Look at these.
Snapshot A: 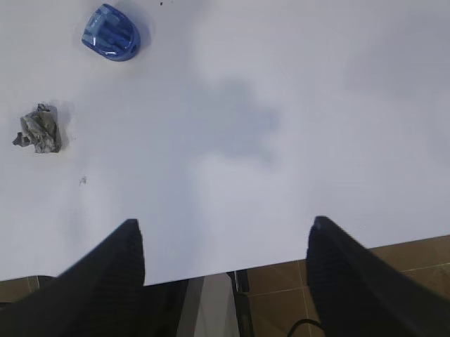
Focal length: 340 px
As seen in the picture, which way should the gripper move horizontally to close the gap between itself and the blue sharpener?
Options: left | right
left
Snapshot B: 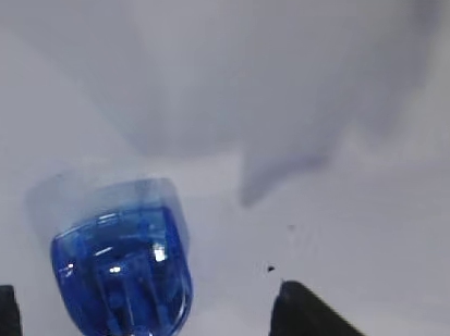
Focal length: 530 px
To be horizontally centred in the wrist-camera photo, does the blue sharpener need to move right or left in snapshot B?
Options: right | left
right
